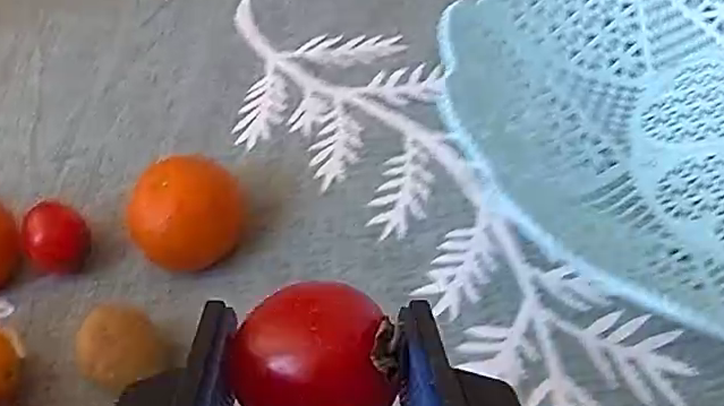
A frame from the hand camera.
### Planning a pinch grasp on the orange seen at column 182, row 217: how wide is it? I need it in centimeters. Tell me briefly.
Approximately 3.9 centimetres.

### what's the real distance the smaller tomato seen at column 57, row 238 to the orange seen at column 182, row 217
I need it in centimeters. Tell me briefly.
Just about 5.2 centimetres.

### Range to the orange seen at column 182, row 217? I need it in centimeters. Tell me briefly.
Somewhere near 21.6 centimetres.

